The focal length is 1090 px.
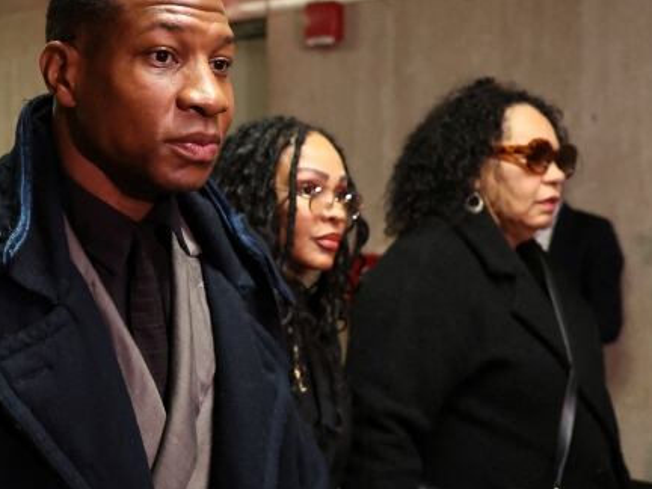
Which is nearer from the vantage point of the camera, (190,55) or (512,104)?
(190,55)

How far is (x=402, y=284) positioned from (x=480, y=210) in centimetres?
33

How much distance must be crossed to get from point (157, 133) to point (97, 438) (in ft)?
1.24

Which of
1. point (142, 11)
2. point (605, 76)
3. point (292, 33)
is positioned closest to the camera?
point (142, 11)

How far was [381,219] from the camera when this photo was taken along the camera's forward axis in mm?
5349

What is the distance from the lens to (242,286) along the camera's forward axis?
1.64 metres

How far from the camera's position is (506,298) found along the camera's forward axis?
265 cm

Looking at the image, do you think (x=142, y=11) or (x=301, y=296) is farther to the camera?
(x=301, y=296)

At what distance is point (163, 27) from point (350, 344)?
1423mm

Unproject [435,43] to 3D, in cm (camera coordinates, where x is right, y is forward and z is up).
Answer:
(50, 505, 92)

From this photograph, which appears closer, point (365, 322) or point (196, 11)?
point (196, 11)

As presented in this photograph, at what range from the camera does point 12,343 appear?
4.17 feet

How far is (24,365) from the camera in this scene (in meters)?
1.27

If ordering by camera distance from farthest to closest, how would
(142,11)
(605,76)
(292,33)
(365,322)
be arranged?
(292,33) > (605,76) > (365,322) > (142,11)

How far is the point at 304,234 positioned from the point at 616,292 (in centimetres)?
224

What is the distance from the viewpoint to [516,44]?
4.77 m

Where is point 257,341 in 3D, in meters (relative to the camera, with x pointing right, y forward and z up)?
(-0.10, 1.62, -0.14)

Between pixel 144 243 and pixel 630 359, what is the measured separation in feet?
11.3

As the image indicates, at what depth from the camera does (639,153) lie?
4492 millimetres

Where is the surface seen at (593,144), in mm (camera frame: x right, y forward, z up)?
(1091, 4599, 411)

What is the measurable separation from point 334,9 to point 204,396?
13.5 feet

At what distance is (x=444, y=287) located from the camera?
2.60 m

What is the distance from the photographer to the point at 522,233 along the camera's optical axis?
112 inches
